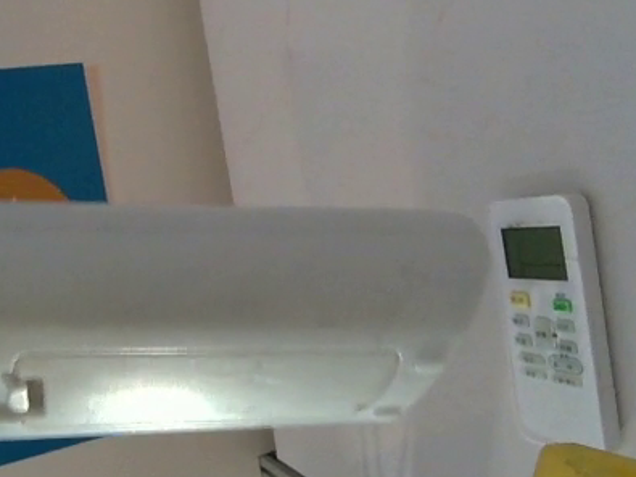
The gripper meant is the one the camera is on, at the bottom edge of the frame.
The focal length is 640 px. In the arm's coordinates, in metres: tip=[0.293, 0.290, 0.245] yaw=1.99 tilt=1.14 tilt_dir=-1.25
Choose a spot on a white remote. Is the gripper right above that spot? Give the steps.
White remote: pixel (543, 239)
Going straight down, the gripper lands at: (425, 416)
Offset right in the image ≈ -0.135 m (measured parallel to the ground, though from here the point appears right of the landing spot)
Offset up in the image ≈ -0.045 m (measured parallel to the ground, though from here the point appears above the landing spot)
Image right, in the arm's axes = (cos(yaw), sin(yaw)) = (cos(1.99), sin(1.99)) = (-0.407, 0.913)
Image up, in the arm's axes = (-sin(yaw), cos(yaw)) = (-0.913, -0.407)
Move = offset right * image right + offset up * image up = -0.135 * (-0.407, 0.913) + (-0.045) * (-0.913, -0.407) = (0.096, -0.105) m
Target = tip + move = (0.293, 0.290) + (0.096, -0.105) = (0.389, 0.185) m
Distance to move = sqrt(0.096^2 + (-0.105)^2) = 0.142 m
Lined up (within 0.02 m)? 0.142 >= 0.02, so no
